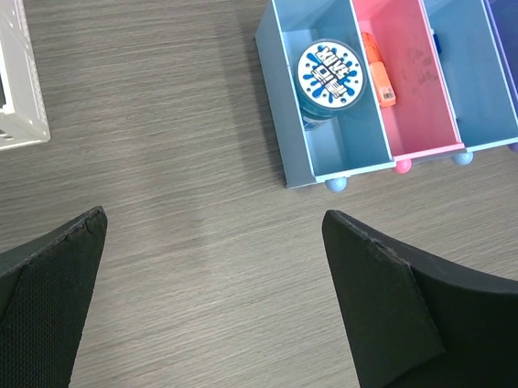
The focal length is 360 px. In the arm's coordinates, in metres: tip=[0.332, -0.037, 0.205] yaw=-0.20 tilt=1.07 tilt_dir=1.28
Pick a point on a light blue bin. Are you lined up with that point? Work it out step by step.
Light blue bin: at (472, 65)
Spot straight below the gripper: (184, 226)
Gap right in the picture ≈ 0.294 m
Gap up in the picture ≈ 0.168 m
Picture right, in the arm's axes = (cos(yaw), sin(yaw)) = (cos(-0.20), sin(-0.20)) = (0.980, -0.199)
Picture up, in the arm's axes = (-sin(yaw), cos(yaw)) = (0.199, 0.980)
Move = gap right × picture right + gap up × picture up = 0.294 × (0.980, -0.199) + 0.168 × (0.199, 0.980) = (0.322, 0.106) m
Goal = tip + move = (0.332, -0.037) + (0.322, 0.106) = (0.654, 0.069) m
Length of the move = √(0.322² + 0.106²) = 0.339 m
Lined up (within 0.02 m)? 0.339 ≥ 0.02, so no
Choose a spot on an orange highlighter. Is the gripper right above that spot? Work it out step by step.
Orange highlighter: at (386, 97)
Spot straight below the gripper: (184, 226)
Gap right in the picture ≈ 0.209 m
Gap up in the picture ≈ 0.136 m
Picture right, in the arm's axes = (cos(yaw), sin(yaw)) = (cos(-0.20), sin(-0.20)) = (0.980, -0.199)
Picture up, in the arm's axes = (-sin(yaw), cos(yaw)) = (0.199, 0.980)
Move = gap right × picture right + gap up × picture up = 0.209 × (0.980, -0.199) + 0.136 × (0.199, 0.980) = (0.232, 0.092) m
Goal = tip + move = (0.332, -0.037) + (0.232, 0.092) = (0.564, 0.055) m
Length of the move = √(0.232² + 0.092²) = 0.250 m
Lined up (within 0.02 m)? 0.250 ≥ 0.02, so no
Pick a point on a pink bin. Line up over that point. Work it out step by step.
Pink bin: at (419, 123)
Spot straight below the gripper: (184, 226)
Gap right in the picture ≈ 0.235 m
Gap up in the picture ≈ 0.106 m
Picture right, in the arm's axes = (cos(yaw), sin(yaw)) = (cos(-0.20), sin(-0.20)) = (0.980, -0.199)
Picture up, in the arm's axes = (-sin(yaw), cos(yaw)) = (0.199, 0.980)
Move = gap right × picture right + gap up × picture up = 0.235 × (0.980, -0.199) + 0.106 × (0.199, 0.980) = (0.251, 0.057) m
Goal = tip + move = (0.332, -0.037) + (0.251, 0.057) = (0.583, 0.020) m
Length of the move = √(0.251² + 0.057²) = 0.257 m
Lined up to begin with (within 0.02 m)? 0.257 ≥ 0.02, so no
